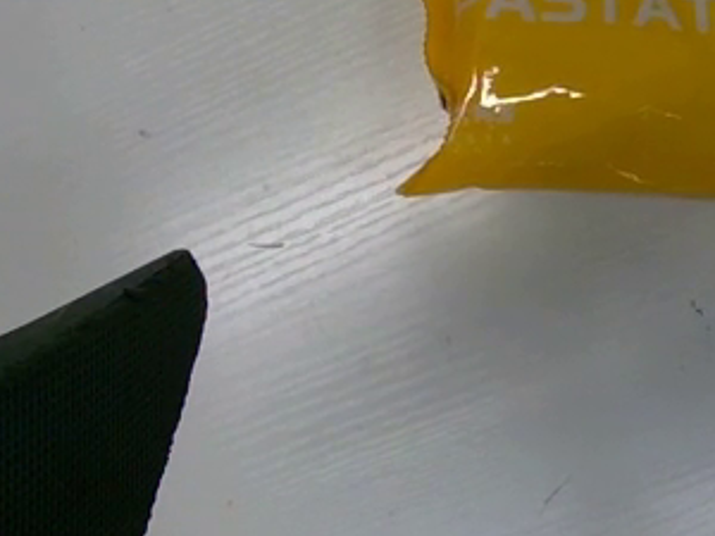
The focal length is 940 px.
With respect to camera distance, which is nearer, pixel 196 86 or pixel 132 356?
pixel 132 356

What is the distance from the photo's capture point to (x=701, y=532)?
0.31 m

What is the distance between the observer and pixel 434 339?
0.32 meters

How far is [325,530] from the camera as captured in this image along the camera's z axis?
331mm

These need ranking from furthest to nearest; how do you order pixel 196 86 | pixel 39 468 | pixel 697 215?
1. pixel 196 86
2. pixel 697 215
3. pixel 39 468

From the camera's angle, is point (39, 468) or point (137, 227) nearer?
point (39, 468)

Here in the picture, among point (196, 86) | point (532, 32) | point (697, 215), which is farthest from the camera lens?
point (196, 86)

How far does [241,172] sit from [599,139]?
122 millimetres

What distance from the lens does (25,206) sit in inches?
13.34

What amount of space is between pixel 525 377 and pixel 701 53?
12.1cm

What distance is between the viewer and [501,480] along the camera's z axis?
1.049 ft

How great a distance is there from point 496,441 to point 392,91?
4.84 inches

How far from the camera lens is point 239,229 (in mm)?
327

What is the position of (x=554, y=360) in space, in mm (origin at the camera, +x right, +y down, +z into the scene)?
(66, 31, 313)

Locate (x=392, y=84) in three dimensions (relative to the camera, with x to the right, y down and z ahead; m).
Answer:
(0.012, -0.062, 0.314)

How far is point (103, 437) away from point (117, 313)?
1.5cm

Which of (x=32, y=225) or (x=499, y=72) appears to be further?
(x=32, y=225)

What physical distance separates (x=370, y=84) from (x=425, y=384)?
0.337 ft

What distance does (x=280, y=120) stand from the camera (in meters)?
0.32

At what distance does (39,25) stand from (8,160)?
0.156 ft

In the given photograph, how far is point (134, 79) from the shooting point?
0.33m

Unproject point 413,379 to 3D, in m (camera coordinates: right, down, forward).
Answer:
(0.020, 0.037, 0.322)

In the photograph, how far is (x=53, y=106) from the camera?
334 millimetres
